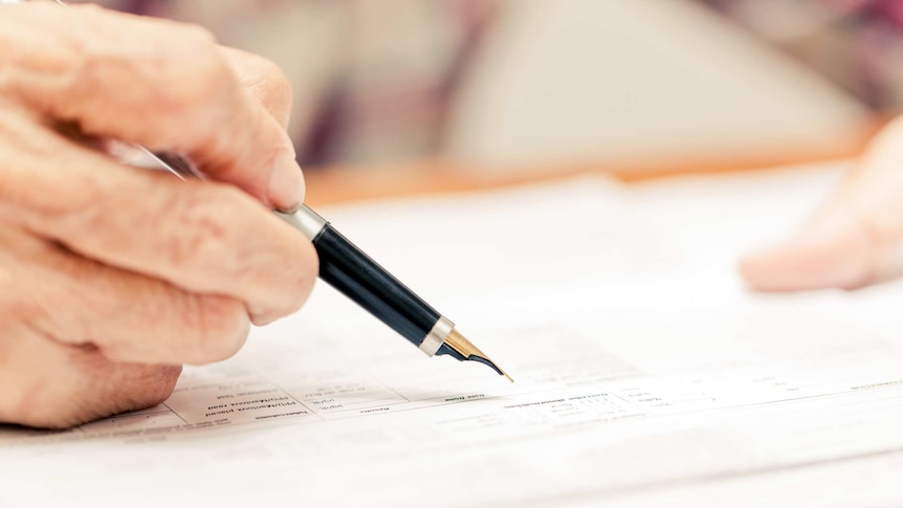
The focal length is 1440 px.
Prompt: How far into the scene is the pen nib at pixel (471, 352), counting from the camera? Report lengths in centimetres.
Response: 28.8

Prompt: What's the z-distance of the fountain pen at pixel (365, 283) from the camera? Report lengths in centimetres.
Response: 28.1

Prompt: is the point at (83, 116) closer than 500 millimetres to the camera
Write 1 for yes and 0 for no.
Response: 1

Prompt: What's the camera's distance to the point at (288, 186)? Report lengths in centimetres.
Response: 26.8

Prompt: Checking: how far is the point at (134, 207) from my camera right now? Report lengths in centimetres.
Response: 24.8

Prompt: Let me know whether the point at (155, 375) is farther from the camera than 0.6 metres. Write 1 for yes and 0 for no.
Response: 0

